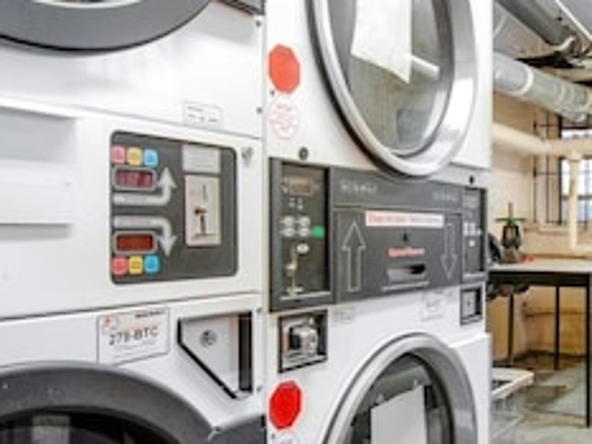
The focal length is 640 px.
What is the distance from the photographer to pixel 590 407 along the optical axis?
140 inches

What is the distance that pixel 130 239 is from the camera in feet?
2.91

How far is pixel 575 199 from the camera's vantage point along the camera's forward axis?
4.93 m

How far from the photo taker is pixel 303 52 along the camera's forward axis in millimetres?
1114

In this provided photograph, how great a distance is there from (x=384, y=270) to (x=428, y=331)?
24 cm

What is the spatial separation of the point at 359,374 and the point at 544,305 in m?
4.88

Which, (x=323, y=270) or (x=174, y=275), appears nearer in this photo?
(x=174, y=275)

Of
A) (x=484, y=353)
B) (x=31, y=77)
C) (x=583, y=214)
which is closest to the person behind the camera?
(x=31, y=77)

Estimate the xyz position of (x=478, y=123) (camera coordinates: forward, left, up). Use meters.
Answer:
(1.56, -0.48, 0.25)

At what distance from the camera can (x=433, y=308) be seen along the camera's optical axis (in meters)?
1.43

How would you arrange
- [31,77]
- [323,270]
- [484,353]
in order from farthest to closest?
[484,353] → [323,270] → [31,77]

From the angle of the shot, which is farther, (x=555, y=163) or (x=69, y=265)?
(x=555, y=163)

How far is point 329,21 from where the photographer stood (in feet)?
3.77

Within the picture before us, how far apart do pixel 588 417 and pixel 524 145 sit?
2.28 m

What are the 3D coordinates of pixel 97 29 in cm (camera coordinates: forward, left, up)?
(84, 21, 22)

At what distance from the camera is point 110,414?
0.85m

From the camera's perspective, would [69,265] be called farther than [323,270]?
No

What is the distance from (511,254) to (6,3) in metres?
4.13

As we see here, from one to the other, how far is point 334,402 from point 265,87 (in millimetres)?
559

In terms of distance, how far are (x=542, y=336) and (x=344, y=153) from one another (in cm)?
505

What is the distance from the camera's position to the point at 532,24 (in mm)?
3553

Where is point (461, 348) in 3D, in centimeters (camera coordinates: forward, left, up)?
(151, -42, -31)

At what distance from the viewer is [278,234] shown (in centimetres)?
106
